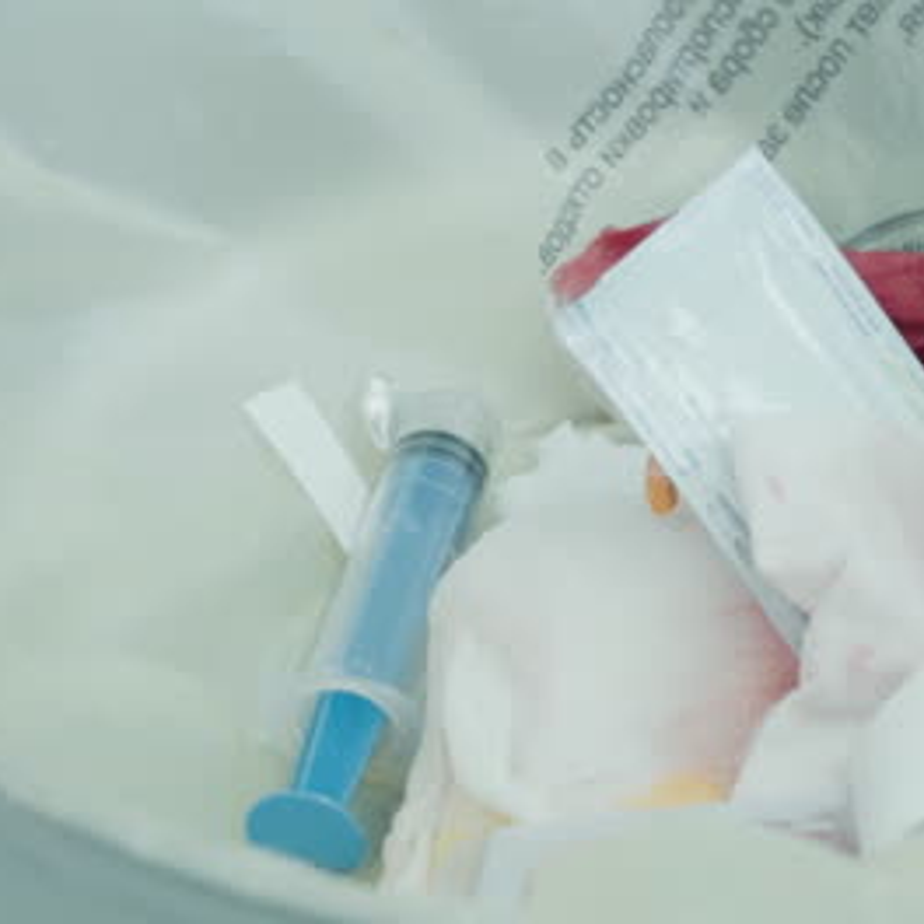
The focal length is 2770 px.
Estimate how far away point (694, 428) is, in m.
0.575
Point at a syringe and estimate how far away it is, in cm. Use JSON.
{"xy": [379, 624], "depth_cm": 59.0}
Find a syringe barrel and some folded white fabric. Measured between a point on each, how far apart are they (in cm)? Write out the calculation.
Syringe barrel: pixel (397, 575), depth: about 60.0 cm
Folded white fabric: pixel (586, 659), depth: about 55.0 cm
Difference across the image: about 4.5 cm
Depth difference = 60.0 - 55.0 = 5.0 cm
Straight-line distance = sqrt(difference across the image^2 + depth difference^2) = sqrt(4.5^2 + 5.0^2) = 6.7 cm
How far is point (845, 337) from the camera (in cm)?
59.6
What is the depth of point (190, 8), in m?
0.615
